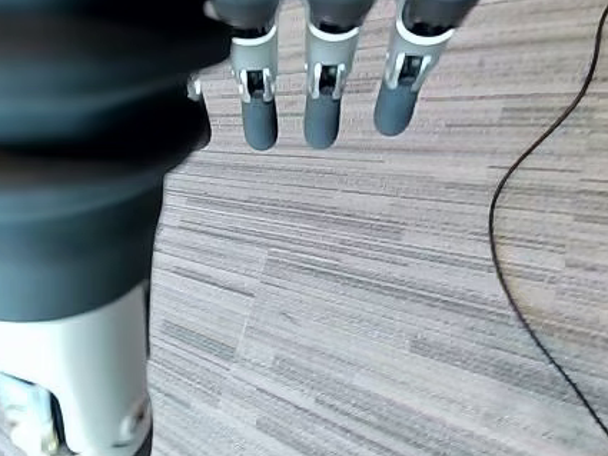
Looking at point (x=379, y=450) and point (x=162, y=242), the camera sits closer to point (x=379, y=450).
distance from point (x=341, y=145) to point (x=308, y=436) is roughly 48.0cm
Looking through the camera, point (x=525, y=418) is about 58.8cm away.
The camera is separated from point (x=376, y=167) by 76.8cm.
The distance from the camera to point (x=341, y=145) is 81.4cm.
As far as I can tell, point (x=266, y=16) is 10.6cm from the camera.
Point (x=308, y=436) sits 69.2cm from the camera.
